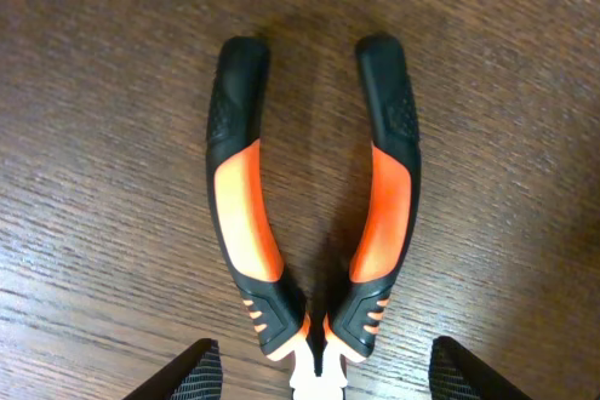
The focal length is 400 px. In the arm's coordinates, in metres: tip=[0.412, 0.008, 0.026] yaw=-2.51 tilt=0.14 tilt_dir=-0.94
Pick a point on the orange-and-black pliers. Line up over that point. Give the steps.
Orange-and-black pliers: pixel (274, 301)
Spot straight below the gripper: (325, 307)
Error right in the picture: about -0.014 m
Error up in the picture: about 0.006 m
Picture right, in the arm's axes = (cos(yaw), sin(yaw)) = (cos(-2.51), sin(-2.51)) = (-0.807, -0.590)
Picture up, in the arm's axes = (-sin(yaw), cos(yaw)) = (0.590, -0.807)
Move = error right * picture right + error up * picture up = -0.014 * (-0.807, -0.590) + 0.006 * (0.590, -0.807) = (0.015, 0.003) m
Goal = tip + move = (0.412, 0.008) + (0.015, 0.003) = (0.427, 0.011) m
Length of the move = sqrt(0.015^2 + 0.003^2) = 0.015 m
Lined up before the move (within 0.02 m)? 0.015 < 0.02, so yes
